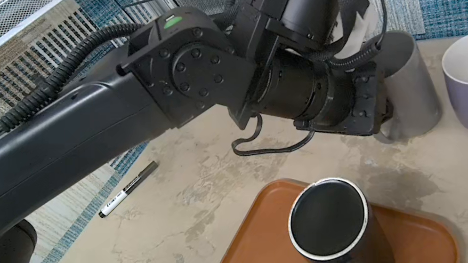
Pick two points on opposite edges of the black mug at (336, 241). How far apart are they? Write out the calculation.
Real size ≈ 7.0 cm
Edges: (306, 257), (377, 221)
Apparent size = √((377 − 306)² + (257 − 221)²) = 80 px
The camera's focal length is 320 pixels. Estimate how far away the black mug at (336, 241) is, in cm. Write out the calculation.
Depth = focal length × real size ÷ apparent size = 320 × 7.0 ÷ 80 = 28.0 cm
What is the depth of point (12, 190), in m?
0.194
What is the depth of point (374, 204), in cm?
38.0
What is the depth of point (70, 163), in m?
0.203
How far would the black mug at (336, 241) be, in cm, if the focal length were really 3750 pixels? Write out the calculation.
Depth = focal length × real size ÷ apparent size = 3750 × 7.0 ÷ 80 = 328.1 cm
